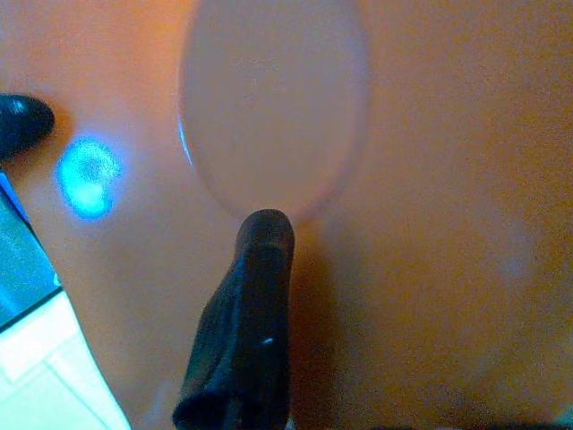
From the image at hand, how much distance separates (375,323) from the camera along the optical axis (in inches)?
3.34

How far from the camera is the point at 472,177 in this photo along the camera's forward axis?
0.236ft

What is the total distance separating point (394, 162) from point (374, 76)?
2.2cm

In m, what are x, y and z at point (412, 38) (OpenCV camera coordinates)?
(0.028, -0.037, 0.078)

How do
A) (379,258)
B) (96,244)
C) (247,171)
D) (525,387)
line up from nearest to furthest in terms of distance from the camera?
(525,387)
(379,258)
(247,171)
(96,244)

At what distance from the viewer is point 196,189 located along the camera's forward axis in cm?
14.0

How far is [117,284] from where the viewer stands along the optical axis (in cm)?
15.3

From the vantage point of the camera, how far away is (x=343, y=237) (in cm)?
9.6

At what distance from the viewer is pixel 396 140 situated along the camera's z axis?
0.278ft

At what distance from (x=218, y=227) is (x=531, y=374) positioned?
0.335ft

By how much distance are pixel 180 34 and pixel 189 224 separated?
7.2 cm

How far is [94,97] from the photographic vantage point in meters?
0.15

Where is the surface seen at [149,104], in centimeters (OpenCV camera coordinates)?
(-5.5, -4.3, 14.7)

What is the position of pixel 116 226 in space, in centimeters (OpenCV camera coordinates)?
(-7.0, 0.7, 15.0)

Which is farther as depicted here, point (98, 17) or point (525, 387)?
point (98, 17)

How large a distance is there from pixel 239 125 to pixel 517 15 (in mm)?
85

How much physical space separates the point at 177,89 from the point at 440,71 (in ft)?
0.34

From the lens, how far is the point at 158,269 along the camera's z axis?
0.15 m

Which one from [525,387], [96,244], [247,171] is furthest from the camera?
[96,244]

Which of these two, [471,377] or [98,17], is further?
[98,17]

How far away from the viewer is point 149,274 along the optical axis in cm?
14.7

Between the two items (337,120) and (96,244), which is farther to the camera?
(96,244)

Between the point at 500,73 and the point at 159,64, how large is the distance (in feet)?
0.40
